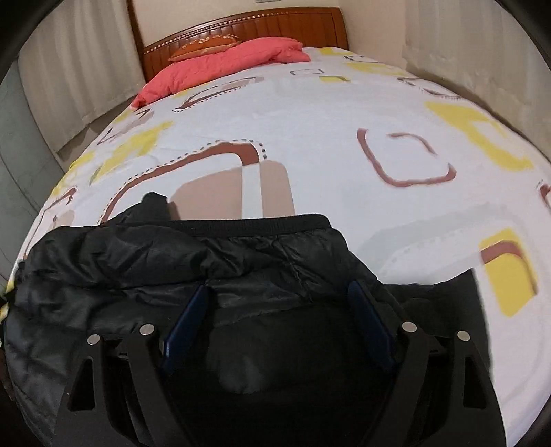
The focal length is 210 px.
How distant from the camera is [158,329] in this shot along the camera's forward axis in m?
0.069

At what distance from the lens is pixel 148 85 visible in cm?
76.0

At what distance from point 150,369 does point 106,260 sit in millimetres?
116

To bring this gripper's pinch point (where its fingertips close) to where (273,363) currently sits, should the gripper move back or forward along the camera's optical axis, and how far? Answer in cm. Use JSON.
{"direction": "back", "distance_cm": 3.3}

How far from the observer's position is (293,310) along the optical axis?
123 mm

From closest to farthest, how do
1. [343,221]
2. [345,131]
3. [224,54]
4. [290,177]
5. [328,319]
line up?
[328,319] → [343,221] → [290,177] → [345,131] → [224,54]

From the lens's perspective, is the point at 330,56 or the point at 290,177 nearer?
the point at 290,177

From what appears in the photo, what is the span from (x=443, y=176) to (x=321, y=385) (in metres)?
0.243

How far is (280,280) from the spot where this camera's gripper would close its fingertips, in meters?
0.006

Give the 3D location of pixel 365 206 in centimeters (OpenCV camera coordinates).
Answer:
(7.6, -2.2, 17.5)

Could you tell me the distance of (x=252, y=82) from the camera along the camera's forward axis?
0.529 m

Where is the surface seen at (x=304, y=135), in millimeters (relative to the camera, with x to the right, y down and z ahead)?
(34, -128, 262)

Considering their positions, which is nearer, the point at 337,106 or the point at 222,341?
the point at 222,341

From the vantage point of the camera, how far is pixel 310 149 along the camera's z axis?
238 millimetres

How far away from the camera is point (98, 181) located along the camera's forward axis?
12.20 inches

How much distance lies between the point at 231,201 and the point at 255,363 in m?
0.148

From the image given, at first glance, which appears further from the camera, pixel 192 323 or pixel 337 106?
pixel 337 106

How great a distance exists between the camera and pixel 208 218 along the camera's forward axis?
191 millimetres

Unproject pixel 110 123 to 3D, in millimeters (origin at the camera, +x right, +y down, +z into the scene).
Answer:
(-912, -585, 768)

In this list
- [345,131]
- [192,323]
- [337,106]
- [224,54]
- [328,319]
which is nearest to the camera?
[192,323]

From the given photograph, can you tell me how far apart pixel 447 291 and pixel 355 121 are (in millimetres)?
268

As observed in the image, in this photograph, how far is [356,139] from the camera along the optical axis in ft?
0.798

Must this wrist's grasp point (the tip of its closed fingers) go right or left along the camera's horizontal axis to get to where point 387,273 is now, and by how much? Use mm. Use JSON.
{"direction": "right", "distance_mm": 76}

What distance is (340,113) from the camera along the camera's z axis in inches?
11.84

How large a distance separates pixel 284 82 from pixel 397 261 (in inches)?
21.79

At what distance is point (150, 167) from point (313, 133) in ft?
0.828

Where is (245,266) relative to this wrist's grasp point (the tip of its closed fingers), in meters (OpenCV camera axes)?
(-0.022, -0.014, 0.004)
